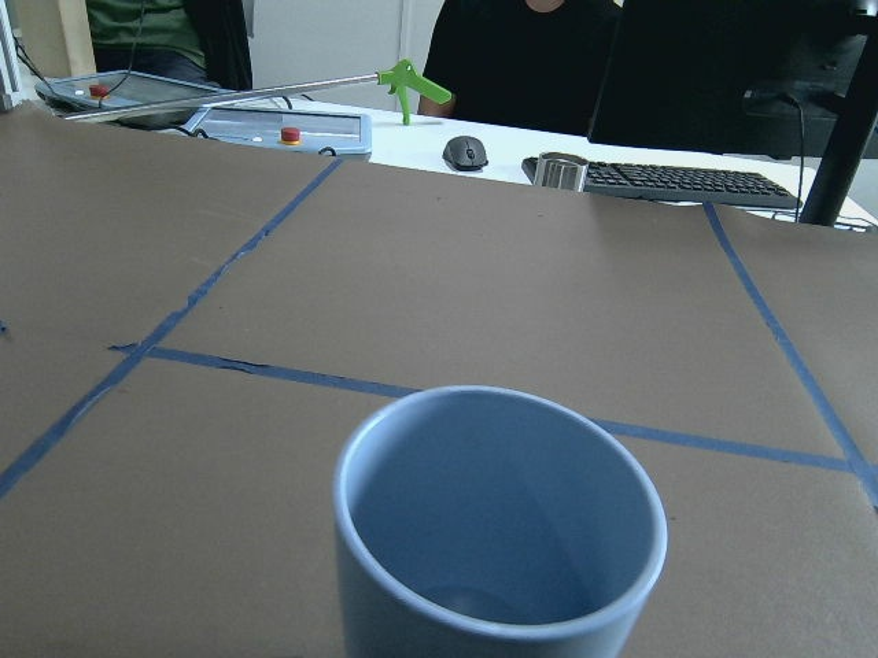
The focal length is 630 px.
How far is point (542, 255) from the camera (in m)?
0.538
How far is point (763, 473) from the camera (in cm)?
32.5
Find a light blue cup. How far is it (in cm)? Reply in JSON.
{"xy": [501, 528], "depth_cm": 20.3}
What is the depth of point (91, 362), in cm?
34.9
